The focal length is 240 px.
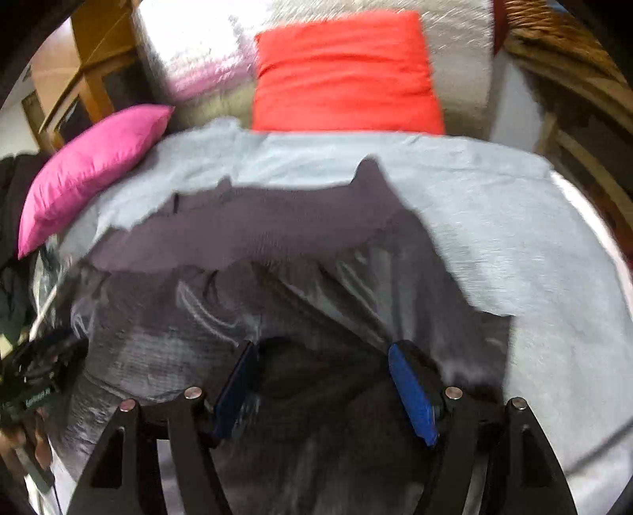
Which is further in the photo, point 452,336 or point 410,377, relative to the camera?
point 452,336

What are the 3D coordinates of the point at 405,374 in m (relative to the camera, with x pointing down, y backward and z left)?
(0.039, -0.089, -0.034)

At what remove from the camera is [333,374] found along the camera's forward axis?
0.112 metres

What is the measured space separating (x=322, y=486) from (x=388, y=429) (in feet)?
0.125

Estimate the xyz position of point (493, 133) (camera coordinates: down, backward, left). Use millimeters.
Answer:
(-390, -451, -472)

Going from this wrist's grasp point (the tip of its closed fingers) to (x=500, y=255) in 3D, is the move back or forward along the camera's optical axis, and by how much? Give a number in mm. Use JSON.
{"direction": "forward", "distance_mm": 42}

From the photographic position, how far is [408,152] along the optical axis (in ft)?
0.912

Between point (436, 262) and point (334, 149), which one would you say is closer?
point (436, 262)

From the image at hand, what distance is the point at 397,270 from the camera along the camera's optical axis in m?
0.139

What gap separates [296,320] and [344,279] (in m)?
0.039

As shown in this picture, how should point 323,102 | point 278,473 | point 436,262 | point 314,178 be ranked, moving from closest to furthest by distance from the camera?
point 278,473 < point 436,262 < point 314,178 < point 323,102

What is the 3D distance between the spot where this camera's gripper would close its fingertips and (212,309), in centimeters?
6.8

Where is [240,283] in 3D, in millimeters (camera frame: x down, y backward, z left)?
(4, -140, 48)

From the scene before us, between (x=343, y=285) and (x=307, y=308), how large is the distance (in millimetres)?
27

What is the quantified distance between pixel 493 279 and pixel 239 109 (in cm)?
74.2

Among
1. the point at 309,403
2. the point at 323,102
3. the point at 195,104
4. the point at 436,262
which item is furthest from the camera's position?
the point at 195,104

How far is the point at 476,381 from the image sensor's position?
0.313 ft

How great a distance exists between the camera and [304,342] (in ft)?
0.400

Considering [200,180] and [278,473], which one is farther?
[200,180]

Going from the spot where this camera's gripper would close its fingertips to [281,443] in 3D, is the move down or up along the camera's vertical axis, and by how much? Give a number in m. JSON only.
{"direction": "down", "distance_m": 0.037}

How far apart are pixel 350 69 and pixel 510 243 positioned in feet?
1.328

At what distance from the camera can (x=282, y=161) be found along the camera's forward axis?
303mm

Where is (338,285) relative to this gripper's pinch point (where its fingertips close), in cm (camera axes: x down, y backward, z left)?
(-3.2, -1.5, -0.9)

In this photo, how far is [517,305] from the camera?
0.142 metres

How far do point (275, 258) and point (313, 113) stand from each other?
0.337m

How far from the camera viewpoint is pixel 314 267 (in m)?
0.148

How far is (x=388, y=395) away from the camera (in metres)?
0.102
